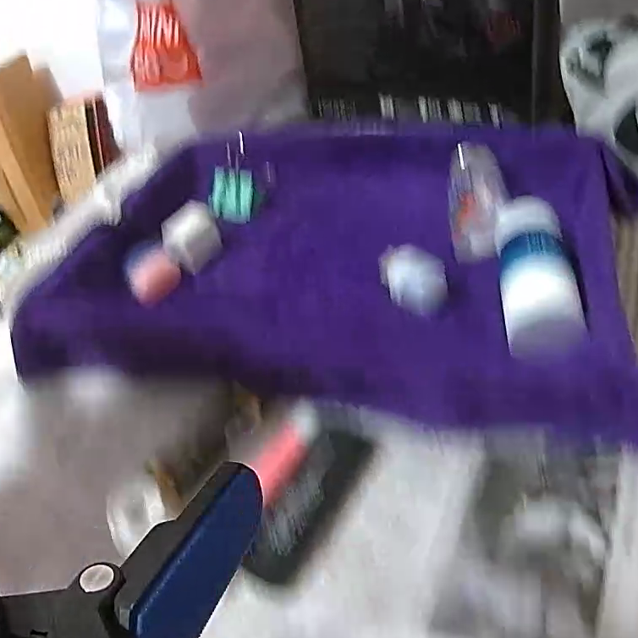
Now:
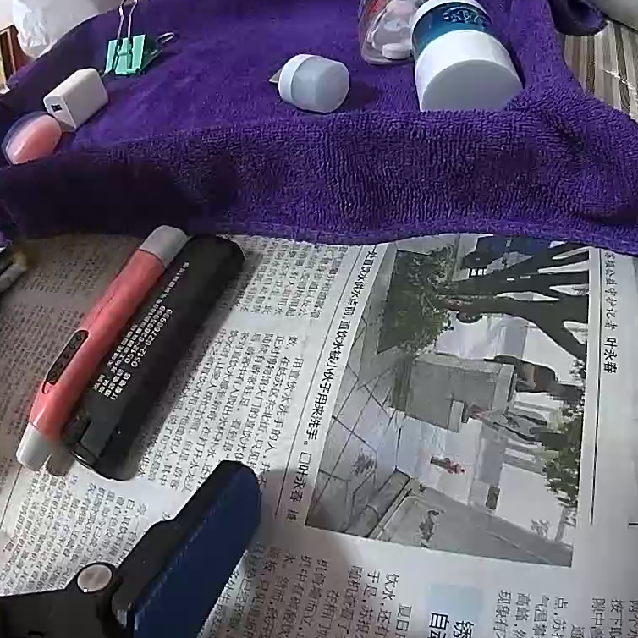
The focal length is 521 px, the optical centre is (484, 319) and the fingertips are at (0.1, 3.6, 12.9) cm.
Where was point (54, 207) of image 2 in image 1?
[180, 353]
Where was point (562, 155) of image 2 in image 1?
[610, 394]
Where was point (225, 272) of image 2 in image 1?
[356, 456]
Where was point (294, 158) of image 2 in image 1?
[408, 367]
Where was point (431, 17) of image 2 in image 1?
[515, 243]
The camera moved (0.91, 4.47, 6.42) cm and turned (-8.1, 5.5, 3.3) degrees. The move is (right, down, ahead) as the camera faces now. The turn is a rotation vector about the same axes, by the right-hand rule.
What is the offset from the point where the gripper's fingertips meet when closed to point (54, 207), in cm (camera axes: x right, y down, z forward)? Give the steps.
In image 1: (180, 353)
Lens distortion: too large to triangulate
Estimated depth: about 14.9 cm
Right of the camera: about -16.9 cm
Down from the camera: about -4.4 cm
From the fingertips = (right, down, depth) - fingertips = (-16.9, -4.4, 14.9) - (0.1, 3.6, 12.9) = (-17.0, -8.0, 2.0) cm
Is that point where the fingertips would close? no
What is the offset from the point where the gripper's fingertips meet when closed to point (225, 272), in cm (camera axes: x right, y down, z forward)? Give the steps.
In image 1: (356, 456)
Lens distortion: too large to triangulate
Estimated depth: about 14.1 cm
Right of the camera: about -7.7 cm
Down from the camera: about -1.4 cm
From the fingertips = (right, down, depth) - fingertips = (-7.7, -1.4, 14.1) - (0.1, 3.6, 12.9) = (-7.8, -5.0, 1.2) cm
Is that point where the fingertips would close? no
